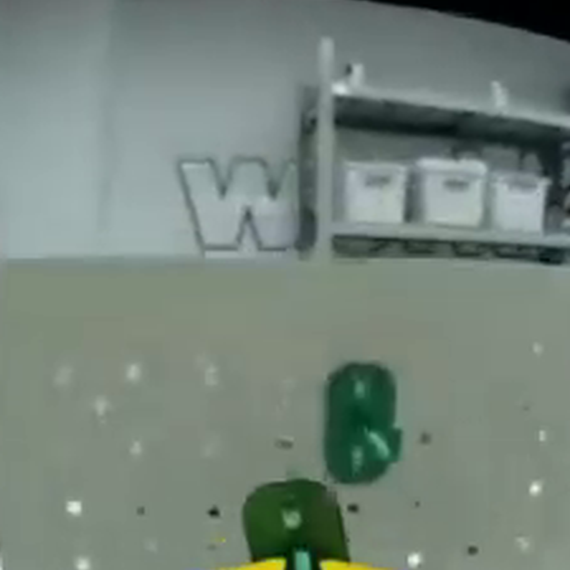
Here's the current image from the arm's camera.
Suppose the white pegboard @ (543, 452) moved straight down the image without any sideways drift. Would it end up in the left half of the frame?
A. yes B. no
B
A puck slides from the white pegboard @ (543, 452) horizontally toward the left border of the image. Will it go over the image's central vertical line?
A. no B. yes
B
